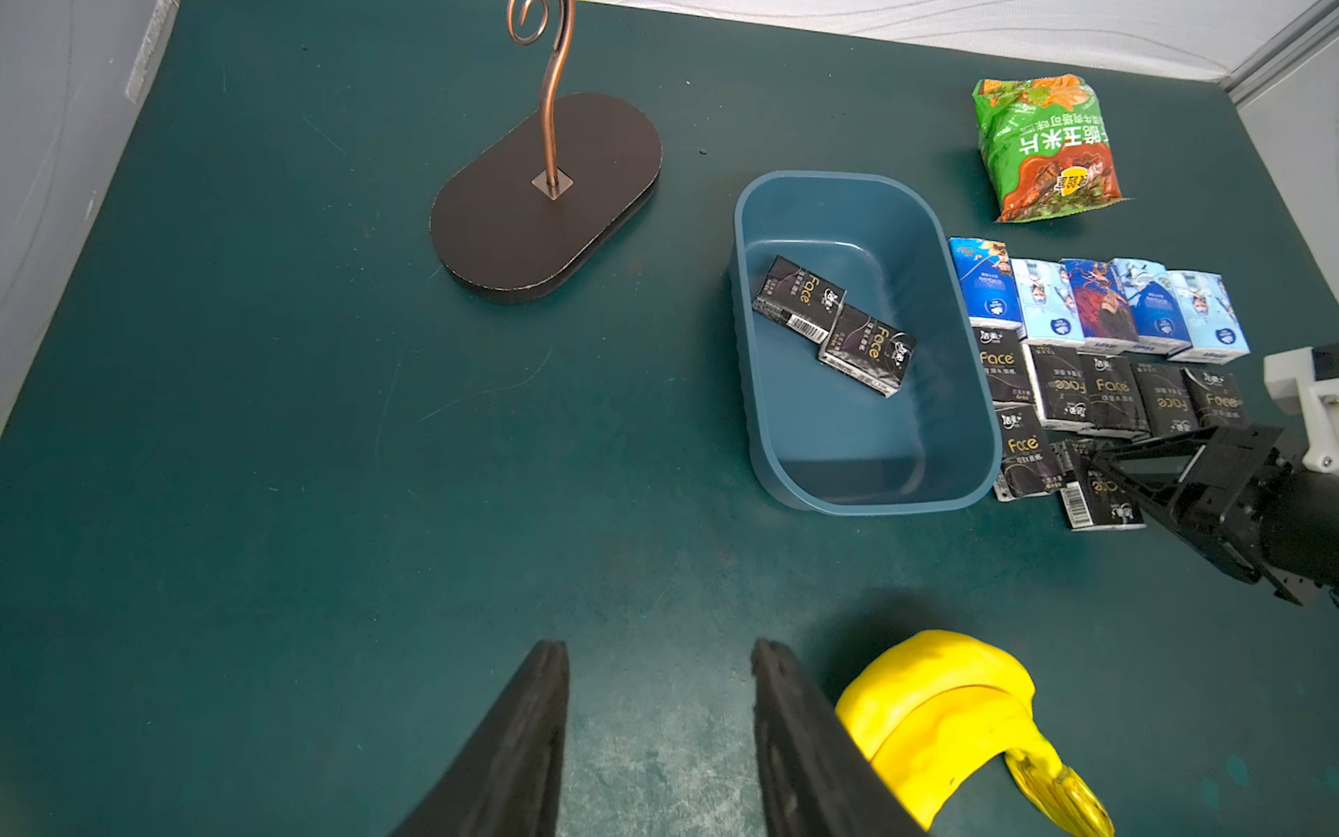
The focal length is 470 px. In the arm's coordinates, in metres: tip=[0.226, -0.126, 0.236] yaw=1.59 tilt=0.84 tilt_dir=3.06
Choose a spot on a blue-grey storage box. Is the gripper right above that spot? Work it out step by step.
Blue-grey storage box: at (848, 451)
Going straight down, the gripper lands at: (623, 620)
Offset right in the picture ≈ 0.165 m
Offset up in the picture ≈ 0.108 m
Picture right, in the arm's axes = (cos(yaw), sin(yaw)) = (cos(1.59), sin(1.59)) = (-0.019, 1.000)
Picture up, in the arm's axes = (-sin(yaw), cos(yaw)) = (-1.000, -0.019)
Move = offset right × picture right + offset up × picture up = 0.165 × (-0.019, 1.000) + 0.108 × (-1.000, -0.019) = (-0.111, 0.163) m
Target = tip + move = (0.226, -0.126) + (-0.111, 0.163) = (0.115, 0.037) m
Length of the move = √((-0.111)² + 0.163²) = 0.197 m
Lined up (within 0.02 m)? 0.197 ≥ 0.02, so no
